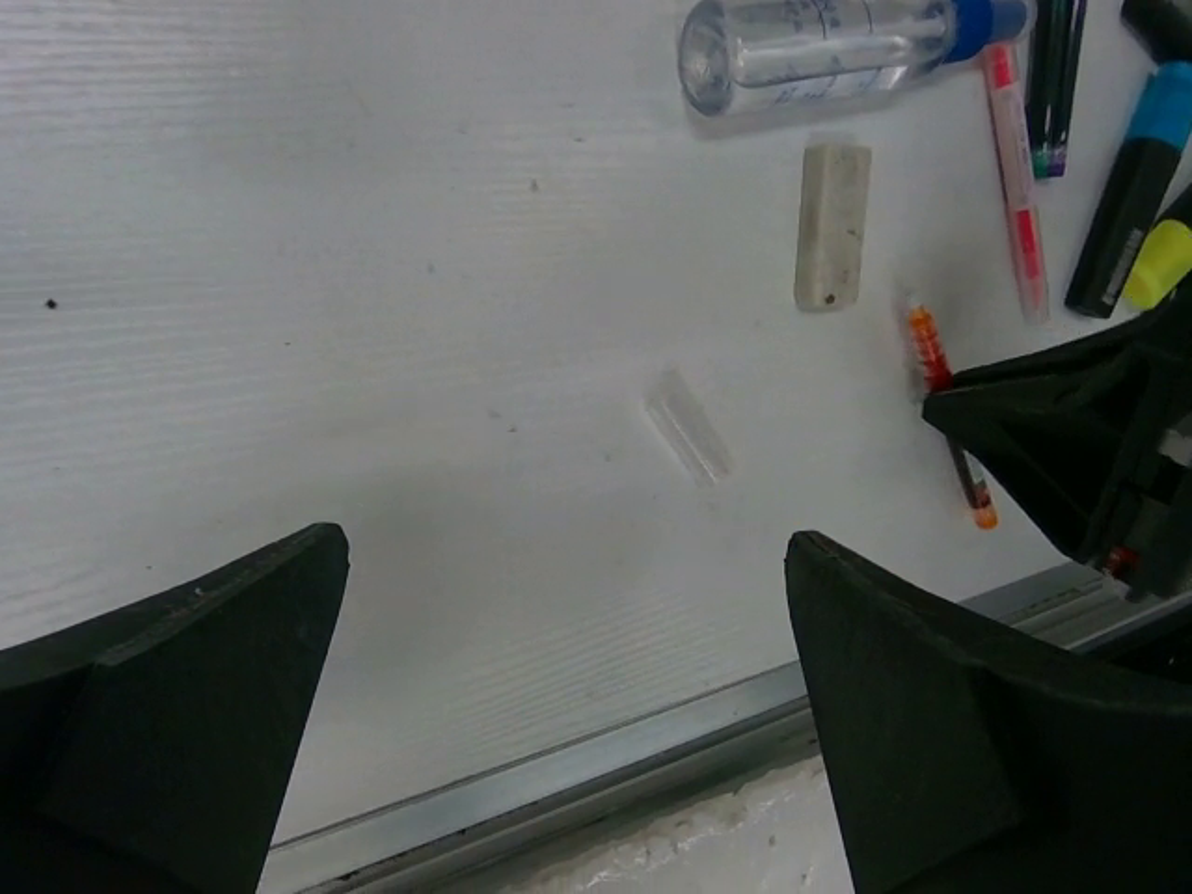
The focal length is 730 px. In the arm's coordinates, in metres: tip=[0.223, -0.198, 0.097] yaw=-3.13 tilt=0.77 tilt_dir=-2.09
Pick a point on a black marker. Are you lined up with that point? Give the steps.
Black marker: pixel (1161, 125)
Going straight down, the gripper lands at: (449, 455)
Offset right in the picture ≈ 0.303 m
Offset up in the picture ≈ 0.118 m
Picture right, in the arm's axes = (cos(yaw), sin(yaw)) = (cos(-3.13), sin(-3.13)) = (-1.000, -0.012)
Picture up, in the arm's axes = (-sin(yaw), cos(yaw)) = (0.012, -1.000)
Move = offset right × picture right + offset up × picture up = 0.303 × (-1.000, -0.012) + 0.118 × (0.012, -1.000) = (-0.302, -0.122) m
Target = tip + move = (0.223, -0.198) + (-0.302, -0.122) = (-0.079, -0.320) m
Length of the move = √((-0.302)² + (-0.122)²) = 0.326 m
Lined up (within 0.02 m)? 0.326 ≥ 0.02, so no
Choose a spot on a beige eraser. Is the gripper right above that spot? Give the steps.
Beige eraser: pixel (833, 168)
Going straight down, the gripper lands at: (449, 455)
Offset right in the picture ≈ 0.131 m
Offset up in the picture ≈ 0.089 m
Picture right, in the arm's axes = (cos(yaw), sin(yaw)) = (cos(-3.13), sin(-3.13)) = (-1.000, -0.012)
Picture up, in the arm's axes = (-sin(yaw), cos(yaw)) = (0.012, -1.000)
Move = offset right × picture right + offset up × picture up = 0.131 × (-1.000, -0.012) + 0.089 × (0.012, -1.000) = (-0.130, -0.091) m
Target = tip + move = (0.223, -0.198) + (-0.130, -0.091) = (0.093, -0.289) m
Length of the move = √((-0.130)² + (-0.091)²) = 0.159 m
Lined up (within 0.02 m)? 0.159 ≥ 0.02, so no
